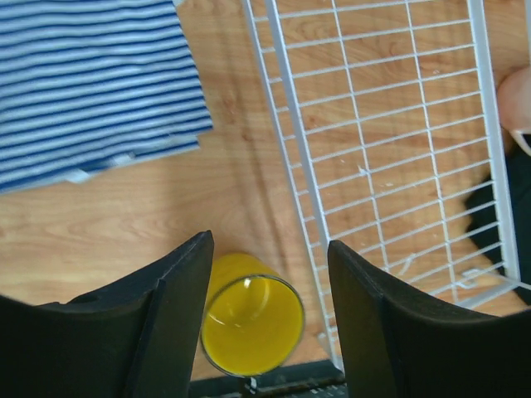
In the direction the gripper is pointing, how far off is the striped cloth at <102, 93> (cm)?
About 16.5 centimeters.

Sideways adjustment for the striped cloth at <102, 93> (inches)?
Left: 5.8 inches.

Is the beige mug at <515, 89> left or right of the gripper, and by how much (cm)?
Right: 30.2 centimeters.

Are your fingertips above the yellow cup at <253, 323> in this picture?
Yes.

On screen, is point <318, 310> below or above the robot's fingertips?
Below.

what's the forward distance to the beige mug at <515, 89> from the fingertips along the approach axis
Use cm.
About 29.2 centimeters.

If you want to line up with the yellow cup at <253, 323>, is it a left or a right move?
Left.

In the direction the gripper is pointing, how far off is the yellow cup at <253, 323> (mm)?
About 34 millimeters.

